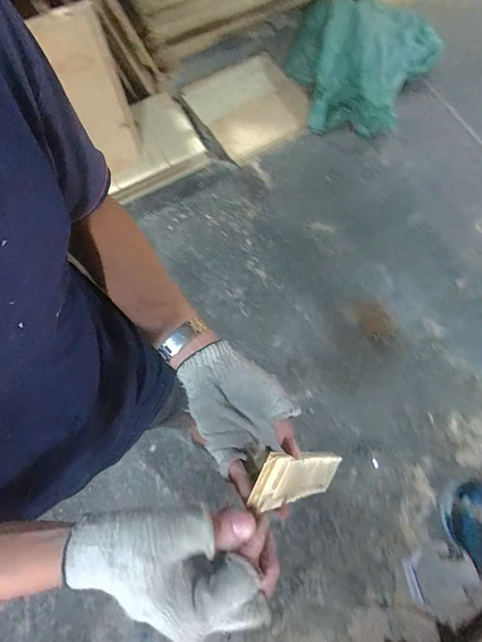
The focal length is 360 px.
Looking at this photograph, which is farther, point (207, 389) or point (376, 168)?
point (376, 168)

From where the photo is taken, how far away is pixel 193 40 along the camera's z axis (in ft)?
4.712

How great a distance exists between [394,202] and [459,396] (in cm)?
74.2

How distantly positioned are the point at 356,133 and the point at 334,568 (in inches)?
61.09

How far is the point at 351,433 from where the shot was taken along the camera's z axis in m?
1.320

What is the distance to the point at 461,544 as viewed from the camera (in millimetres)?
1270

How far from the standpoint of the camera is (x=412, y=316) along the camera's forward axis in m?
1.384

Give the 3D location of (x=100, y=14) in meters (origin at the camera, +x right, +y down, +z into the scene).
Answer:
(-0.455, -0.997, 1.024)

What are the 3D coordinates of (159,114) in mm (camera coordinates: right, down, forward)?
(-352, -887, 1422)

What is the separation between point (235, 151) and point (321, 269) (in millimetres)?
636

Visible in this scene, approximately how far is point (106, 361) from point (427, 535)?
130.7 cm

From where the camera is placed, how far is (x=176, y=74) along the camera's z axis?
1552mm

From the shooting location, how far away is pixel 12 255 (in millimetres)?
197

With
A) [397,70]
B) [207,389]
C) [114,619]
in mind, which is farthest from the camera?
[397,70]

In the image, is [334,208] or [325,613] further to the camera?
[334,208]

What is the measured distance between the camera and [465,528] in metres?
1.266

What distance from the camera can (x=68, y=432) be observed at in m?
0.347

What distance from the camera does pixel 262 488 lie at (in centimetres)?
30.5

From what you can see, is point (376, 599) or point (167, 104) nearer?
point (376, 599)

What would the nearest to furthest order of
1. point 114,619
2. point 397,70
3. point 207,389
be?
point 207,389, point 114,619, point 397,70

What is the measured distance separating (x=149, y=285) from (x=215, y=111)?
5.352 ft

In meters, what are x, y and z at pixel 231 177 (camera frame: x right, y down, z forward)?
(-0.045, -0.622, 1.479)

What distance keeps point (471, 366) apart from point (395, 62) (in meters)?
1.181
